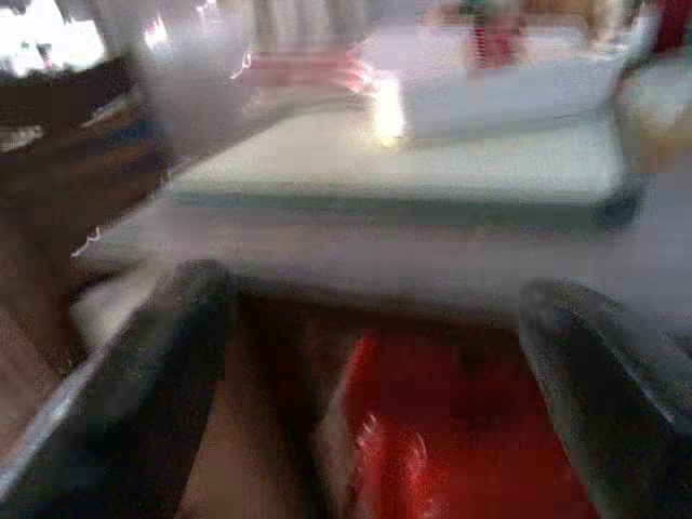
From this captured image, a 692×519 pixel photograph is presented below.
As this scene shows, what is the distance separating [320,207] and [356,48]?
16.8cm

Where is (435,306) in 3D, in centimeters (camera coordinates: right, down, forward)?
(4.6, 2.6, 23.0)

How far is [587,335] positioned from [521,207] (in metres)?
0.198

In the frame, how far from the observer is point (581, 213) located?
24.5 centimetres

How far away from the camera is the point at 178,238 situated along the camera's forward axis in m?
0.318

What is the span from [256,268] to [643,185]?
0.745ft

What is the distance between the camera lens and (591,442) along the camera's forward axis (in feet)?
0.243

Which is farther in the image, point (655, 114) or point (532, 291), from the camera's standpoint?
point (655, 114)

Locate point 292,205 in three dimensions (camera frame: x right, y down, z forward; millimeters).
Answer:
(-42, -39, 328)

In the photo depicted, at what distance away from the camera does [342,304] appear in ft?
0.855

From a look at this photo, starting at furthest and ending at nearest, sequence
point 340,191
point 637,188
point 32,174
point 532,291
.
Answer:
1. point 32,174
2. point 340,191
3. point 637,188
4. point 532,291

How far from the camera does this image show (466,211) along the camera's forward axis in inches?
10.76

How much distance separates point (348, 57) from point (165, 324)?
36.6cm

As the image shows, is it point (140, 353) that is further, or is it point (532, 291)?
point (532, 291)

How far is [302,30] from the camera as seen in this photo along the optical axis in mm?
856

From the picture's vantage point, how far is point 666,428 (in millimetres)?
58

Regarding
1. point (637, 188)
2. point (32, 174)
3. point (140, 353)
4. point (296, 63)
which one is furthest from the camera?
point (32, 174)

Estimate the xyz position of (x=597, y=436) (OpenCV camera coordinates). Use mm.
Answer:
(42, 30, 73)

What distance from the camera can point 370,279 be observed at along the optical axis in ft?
0.797

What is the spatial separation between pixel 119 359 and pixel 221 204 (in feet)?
1.014

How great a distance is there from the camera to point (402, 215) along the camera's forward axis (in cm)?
29.0

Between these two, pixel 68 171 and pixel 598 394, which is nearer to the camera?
pixel 598 394

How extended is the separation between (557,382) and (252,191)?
29.1cm
